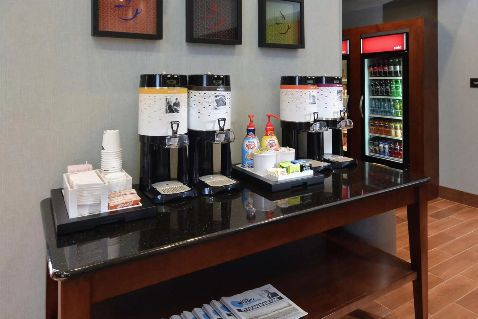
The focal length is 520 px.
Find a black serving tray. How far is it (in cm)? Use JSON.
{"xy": [96, 218], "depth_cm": 203.1}
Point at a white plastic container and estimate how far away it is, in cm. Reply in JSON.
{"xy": [74, 196], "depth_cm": 201.1}
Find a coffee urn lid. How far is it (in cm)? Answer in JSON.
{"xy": [163, 80], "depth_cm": 235.9}
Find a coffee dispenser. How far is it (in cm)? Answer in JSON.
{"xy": [163, 136], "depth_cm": 238.0}
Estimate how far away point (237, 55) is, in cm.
291.5
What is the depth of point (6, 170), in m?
2.353
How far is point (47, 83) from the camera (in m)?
2.398
